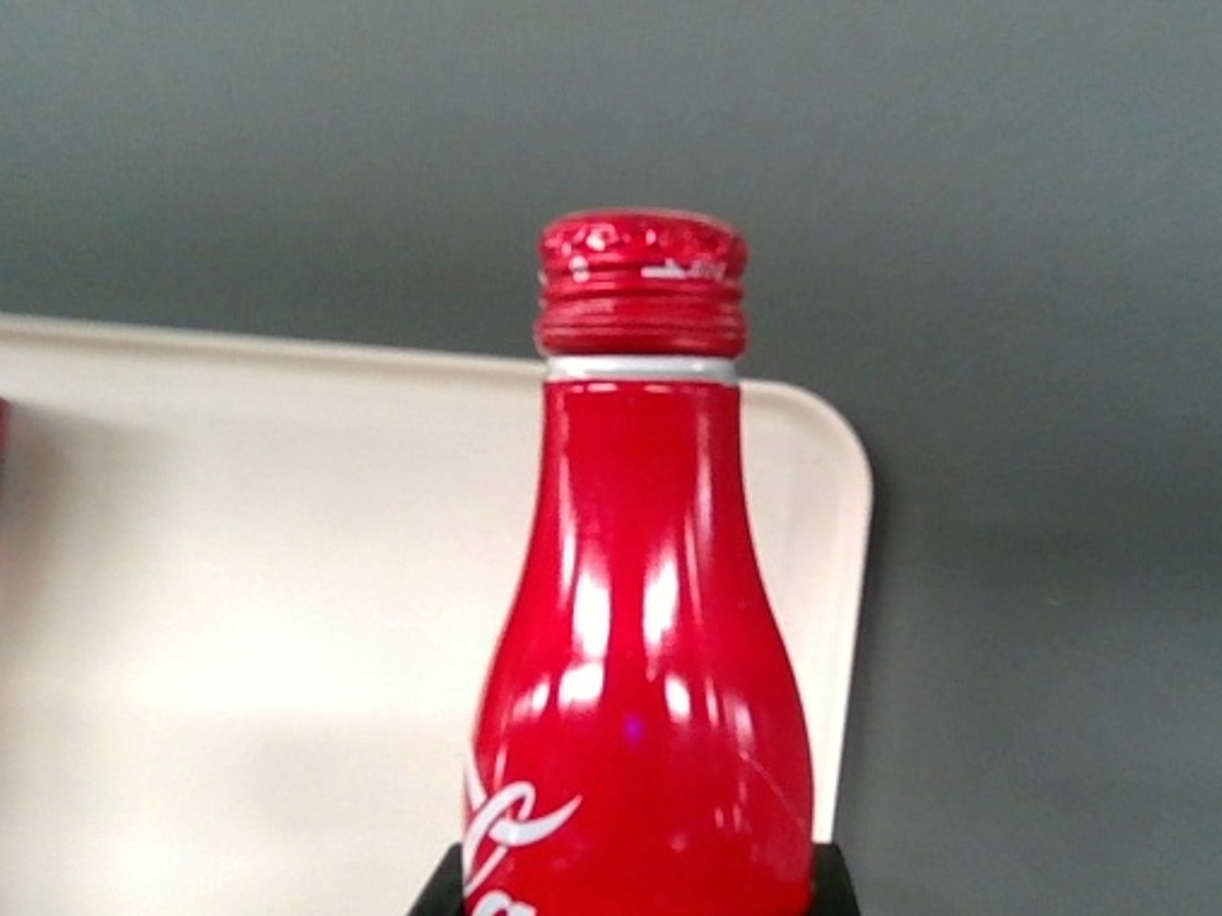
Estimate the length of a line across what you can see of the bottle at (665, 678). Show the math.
True size ≈ 3.9 cm
Edges: (488, 678), (791, 678)
Size in pixels = 791 − 488 = 303 px
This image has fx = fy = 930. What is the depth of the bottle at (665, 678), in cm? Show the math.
Depth = focal length × true size / size in pixels = 930 × 3.9 / 303 = 12.0 cm
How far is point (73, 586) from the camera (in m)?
0.319
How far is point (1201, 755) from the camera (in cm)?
26.9
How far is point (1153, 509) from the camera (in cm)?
27.7
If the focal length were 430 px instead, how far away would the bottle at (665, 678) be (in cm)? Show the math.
Depth = focal length × true size / size in pixels = 430 × 3.9 / 303 = 5.5 cm
